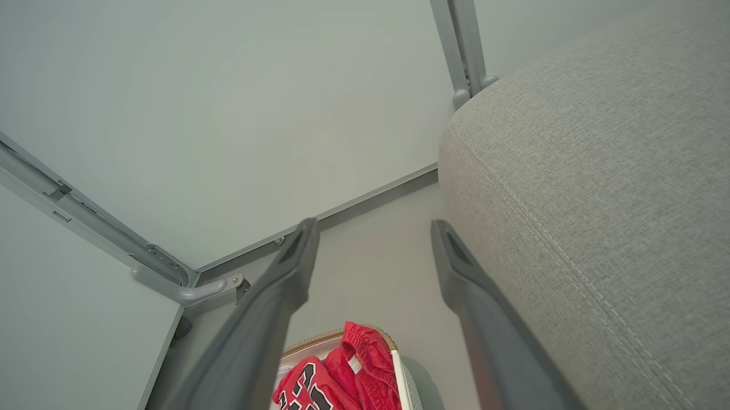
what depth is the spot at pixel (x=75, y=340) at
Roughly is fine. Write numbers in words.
fifty-eight centimetres
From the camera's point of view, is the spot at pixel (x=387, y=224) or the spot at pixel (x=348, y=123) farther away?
the spot at pixel (x=387, y=224)
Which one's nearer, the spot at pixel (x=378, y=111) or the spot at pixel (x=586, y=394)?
the spot at pixel (x=586, y=394)
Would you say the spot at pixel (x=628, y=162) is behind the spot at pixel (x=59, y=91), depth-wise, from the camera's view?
no
